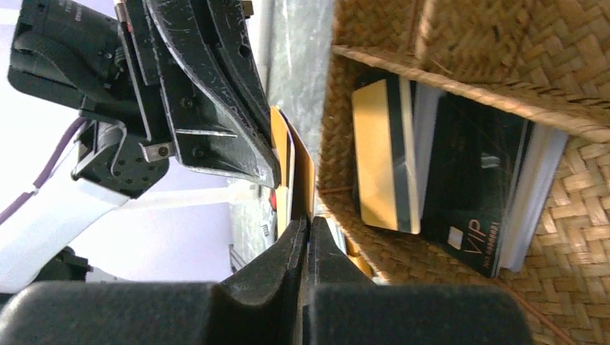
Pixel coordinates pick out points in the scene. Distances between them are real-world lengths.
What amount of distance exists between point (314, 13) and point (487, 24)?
24.8 centimetres

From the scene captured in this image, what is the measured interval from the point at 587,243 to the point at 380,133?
0.110 m

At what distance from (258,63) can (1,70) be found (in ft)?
2.013

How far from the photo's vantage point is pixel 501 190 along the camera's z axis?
6.34 inches

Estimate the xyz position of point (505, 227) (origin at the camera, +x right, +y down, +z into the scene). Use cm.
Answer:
(9.5, 2.6, 16.1)

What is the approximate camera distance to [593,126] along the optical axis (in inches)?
3.33

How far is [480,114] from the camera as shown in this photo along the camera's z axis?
16.9cm

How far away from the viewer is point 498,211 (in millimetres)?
163

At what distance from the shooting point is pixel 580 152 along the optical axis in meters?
0.141

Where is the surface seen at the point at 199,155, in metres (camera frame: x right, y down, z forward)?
(-0.064, -0.010, 0.220)

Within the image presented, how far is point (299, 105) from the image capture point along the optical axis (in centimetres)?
42.4

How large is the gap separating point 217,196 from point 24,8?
0.391m

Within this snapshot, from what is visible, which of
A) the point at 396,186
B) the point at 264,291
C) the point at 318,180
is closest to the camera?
the point at 264,291

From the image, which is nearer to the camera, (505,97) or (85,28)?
(505,97)

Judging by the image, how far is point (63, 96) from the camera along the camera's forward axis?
0.276 meters

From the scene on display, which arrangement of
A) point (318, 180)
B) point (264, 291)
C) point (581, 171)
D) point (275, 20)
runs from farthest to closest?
point (275, 20)
point (318, 180)
point (581, 171)
point (264, 291)

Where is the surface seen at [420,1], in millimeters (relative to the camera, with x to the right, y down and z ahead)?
(73, -108, 220)

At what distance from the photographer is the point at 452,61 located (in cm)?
14.9

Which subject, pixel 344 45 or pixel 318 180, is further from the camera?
pixel 318 180

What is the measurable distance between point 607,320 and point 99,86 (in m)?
0.337

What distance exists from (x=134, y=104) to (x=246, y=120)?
16.0cm

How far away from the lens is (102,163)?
1.000 feet

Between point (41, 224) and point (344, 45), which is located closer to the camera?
point (344, 45)
